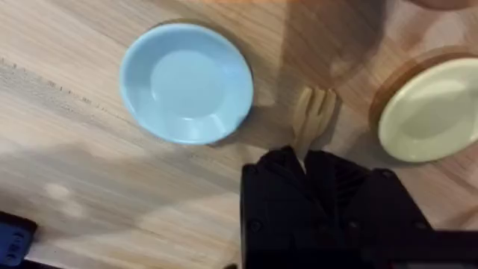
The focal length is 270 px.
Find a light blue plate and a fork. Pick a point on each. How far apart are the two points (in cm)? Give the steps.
Light blue plate: pixel (187, 83), depth ~ 16.9 cm
Fork: pixel (312, 115), depth ~ 18.7 cm
Difference across the image ~ 8.5 cm
Depth difference = 18.7 - 16.9 = 1.8 cm
Total distance = sqrt(difference across the image**2 + depth difference**2) = sqrt(8.5**2 + 1.8**2) = 8.7 cm
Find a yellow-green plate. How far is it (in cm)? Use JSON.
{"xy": [429, 112], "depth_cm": 18.8}
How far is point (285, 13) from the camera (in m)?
0.150
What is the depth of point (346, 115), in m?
0.191
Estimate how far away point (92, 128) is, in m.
0.191
